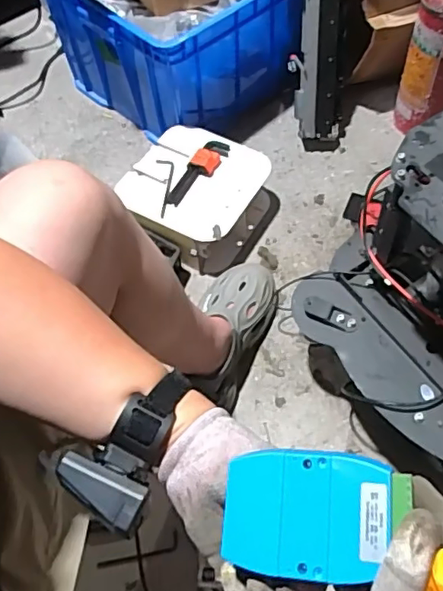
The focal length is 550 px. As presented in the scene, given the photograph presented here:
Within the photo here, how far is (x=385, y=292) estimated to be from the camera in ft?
2.804

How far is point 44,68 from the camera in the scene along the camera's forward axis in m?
1.393

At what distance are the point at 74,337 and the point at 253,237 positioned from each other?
0.730 meters

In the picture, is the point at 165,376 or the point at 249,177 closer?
the point at 165,376

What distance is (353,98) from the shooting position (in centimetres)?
127.6

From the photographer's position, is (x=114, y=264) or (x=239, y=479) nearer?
(x=239, y=479)

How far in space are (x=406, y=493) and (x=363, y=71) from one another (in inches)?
44.58

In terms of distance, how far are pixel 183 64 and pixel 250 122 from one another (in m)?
0.244

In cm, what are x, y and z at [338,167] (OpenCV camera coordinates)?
(26.3, -29.0, 118.8)

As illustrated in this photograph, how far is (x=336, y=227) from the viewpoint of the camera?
3.638 ft

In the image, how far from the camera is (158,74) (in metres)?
1.048

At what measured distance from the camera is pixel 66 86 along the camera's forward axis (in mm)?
1361

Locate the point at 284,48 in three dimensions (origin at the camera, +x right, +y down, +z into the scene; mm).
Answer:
(144, -568, 1199)

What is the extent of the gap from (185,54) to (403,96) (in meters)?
0.515

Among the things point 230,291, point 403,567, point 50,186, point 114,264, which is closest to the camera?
point 403,567

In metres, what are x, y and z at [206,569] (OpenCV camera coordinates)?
(-0.014, 0.379, 0.838)

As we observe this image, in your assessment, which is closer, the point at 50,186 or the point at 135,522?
the point at 135,522

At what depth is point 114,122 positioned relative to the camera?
51.00 inches

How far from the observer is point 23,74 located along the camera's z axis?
139.0 cm

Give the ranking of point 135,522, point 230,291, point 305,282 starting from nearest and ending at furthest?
point 135,522
point 305,282
point 230,291

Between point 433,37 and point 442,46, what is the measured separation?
2.6 centimetres

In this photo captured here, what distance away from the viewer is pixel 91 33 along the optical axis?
113.7cm

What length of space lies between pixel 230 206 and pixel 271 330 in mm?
239
